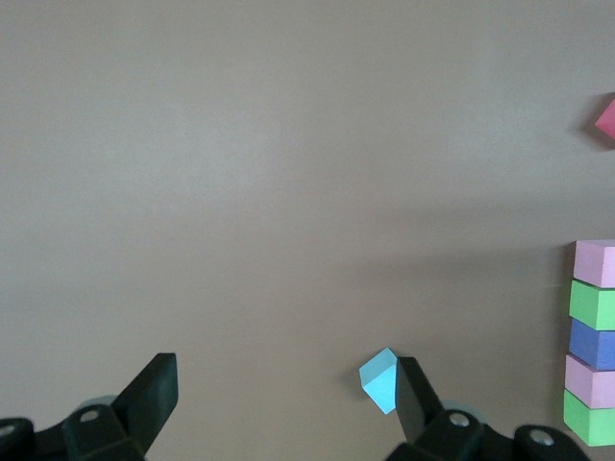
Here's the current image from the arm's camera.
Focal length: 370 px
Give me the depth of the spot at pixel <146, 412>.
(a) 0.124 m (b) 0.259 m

a

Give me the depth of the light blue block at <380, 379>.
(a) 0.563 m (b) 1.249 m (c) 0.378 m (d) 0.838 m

a

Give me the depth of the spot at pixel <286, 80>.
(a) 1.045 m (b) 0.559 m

b

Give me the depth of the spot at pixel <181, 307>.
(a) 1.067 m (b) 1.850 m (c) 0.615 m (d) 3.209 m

c

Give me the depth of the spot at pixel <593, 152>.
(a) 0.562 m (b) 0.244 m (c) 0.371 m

a

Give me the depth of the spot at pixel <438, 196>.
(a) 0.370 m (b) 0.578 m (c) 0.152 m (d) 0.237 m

b

